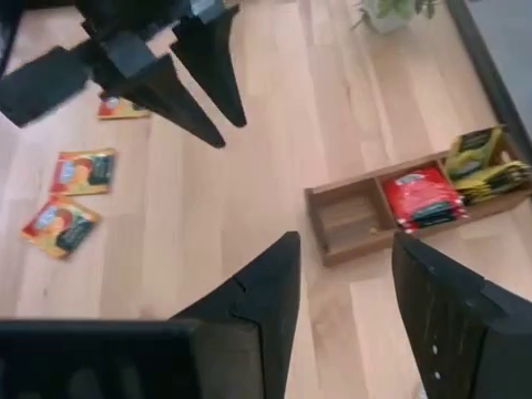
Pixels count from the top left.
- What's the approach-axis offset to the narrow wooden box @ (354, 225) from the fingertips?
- About 29.0 cm.
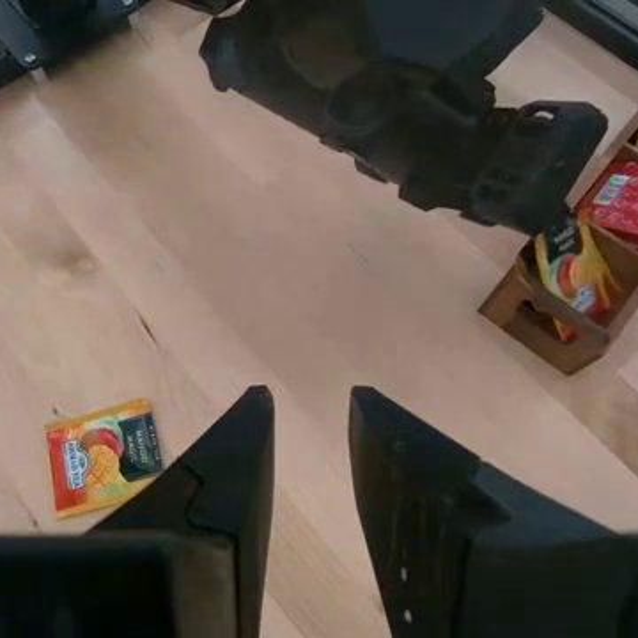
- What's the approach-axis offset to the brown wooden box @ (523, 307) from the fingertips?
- About 27.6 cm.
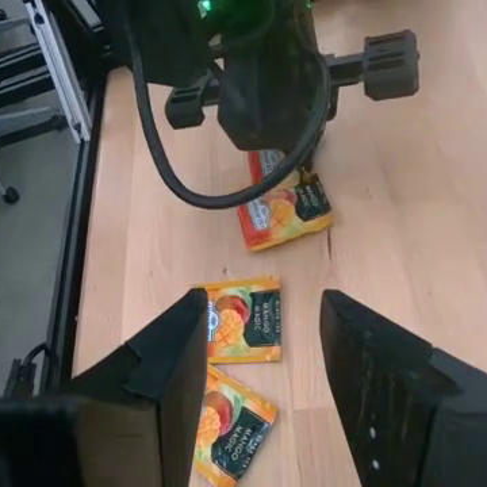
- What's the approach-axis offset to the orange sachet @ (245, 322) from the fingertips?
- About 19.9 cm.
